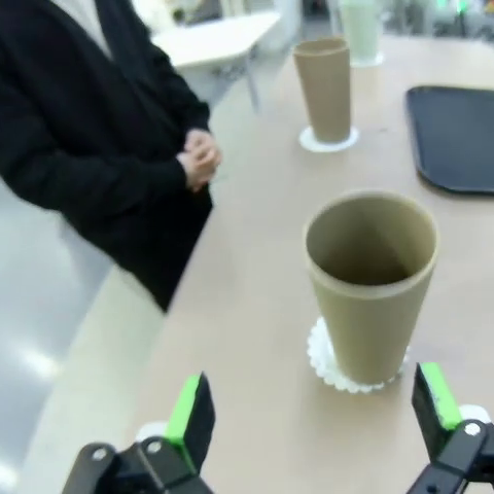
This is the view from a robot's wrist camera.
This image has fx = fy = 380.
Prompt: Does a 5 centimetres opening suffice to grasp the tan cup near (372,241) across its width? (yes/no)
Response: no

Prompt: Between the tan cup near (372,241) and the black tray near (484,143), which is at greater depth?
Response: Between the black tray near (484,143) and the tan cup near (372,241), the one that lies farther from the camera is the black tray.

